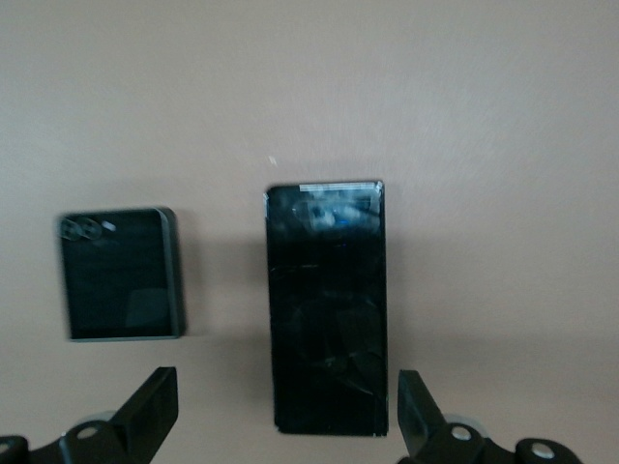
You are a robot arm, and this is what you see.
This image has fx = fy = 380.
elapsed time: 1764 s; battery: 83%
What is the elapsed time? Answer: 1764 s
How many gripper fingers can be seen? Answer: Two gripper fingers can be seen.
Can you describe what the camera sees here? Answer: A short, squarish dark phone and a taller black phone lie next to each other on a plain beige surface. Two black gripper fingers reach in from the bottom corners. The glossy phones catch some reflections, and soft shadows fall on the surface around them.
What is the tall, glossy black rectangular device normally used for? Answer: It is normally used for calls, messages and running apps.
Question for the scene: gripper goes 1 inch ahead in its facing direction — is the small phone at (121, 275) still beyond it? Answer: Yes.
